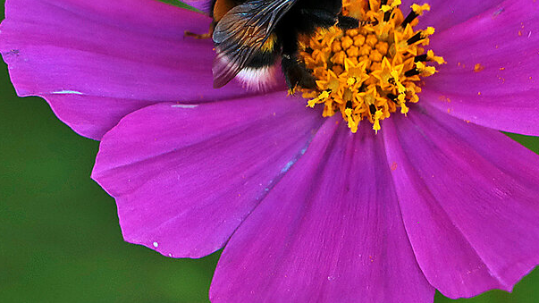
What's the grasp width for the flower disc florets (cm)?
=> For the flower disc florets, the width is 1.5 centimetres.
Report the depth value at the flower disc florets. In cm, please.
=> Along the camera's viewing axis, the flower disc florets is 13.6 centimetres out.
